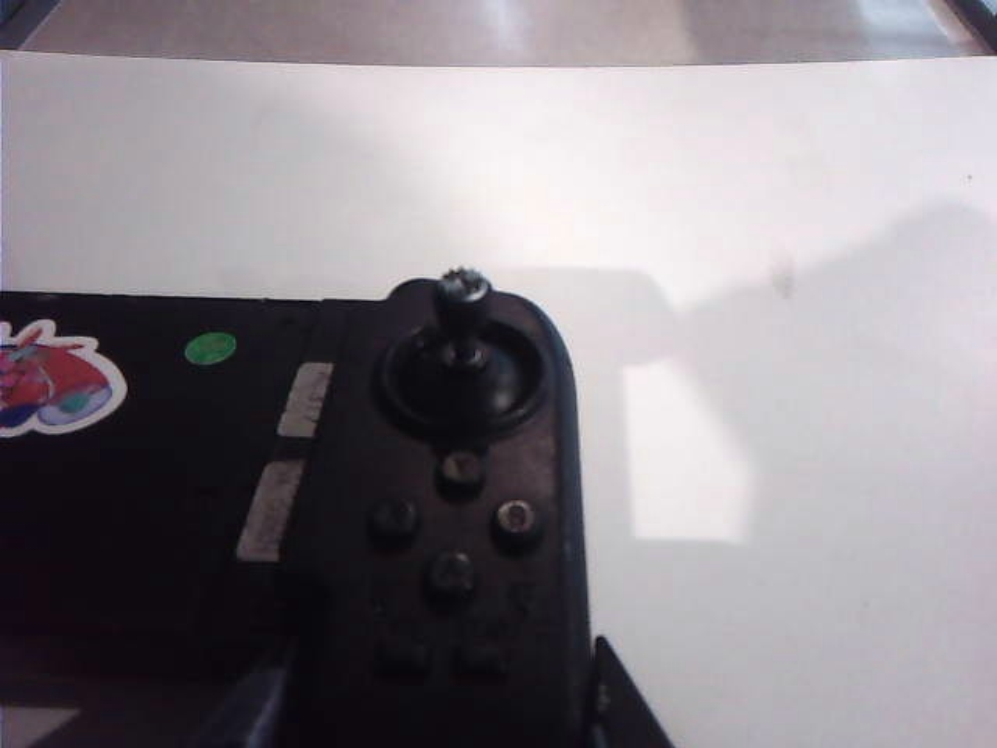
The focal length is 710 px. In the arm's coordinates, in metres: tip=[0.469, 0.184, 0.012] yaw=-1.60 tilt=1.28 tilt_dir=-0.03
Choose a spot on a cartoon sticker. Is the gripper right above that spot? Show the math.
Cartoon sticker: pixel (59, 385)
Where the gripper would land: (441, 647)
Offset right in the image ~ -0.081 m
Offset up in the image ~ 0.055 m
Image right, in the arm's axes = (cos(yaw), sin(yaw)) = (cos(-1.60), sin(-1.60)) = (-0.029, -1.000)
Image up, in the arm's axes = (-sin(yaw), cos(yaw)) = (1.000, -0.029)
Move = offset right * image right + offset up * image up = -0.081 * (-0.029, -1.000) + 0.055 * (1.000, -0.029) = (0.057, 0.079) m
Goal = tip + move = (0.469, 0.184) + (0.057, 0.079) = (0.526, 0.263) m
Length of the move = sqrt(0.057**2 + 0.079**2) = 0.097 m
Lined up (within 0.02 m)? 0.097 >= 0.02, so no
